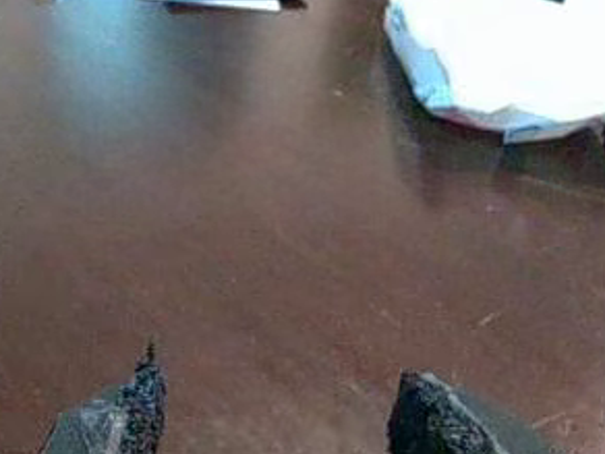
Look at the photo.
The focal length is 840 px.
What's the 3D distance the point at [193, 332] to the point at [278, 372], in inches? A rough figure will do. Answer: Roughly 1 in.
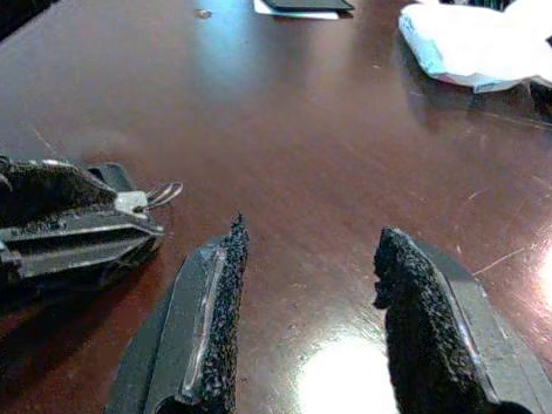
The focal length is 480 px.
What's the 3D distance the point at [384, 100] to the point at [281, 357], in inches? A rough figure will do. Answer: Roughly 9 in.
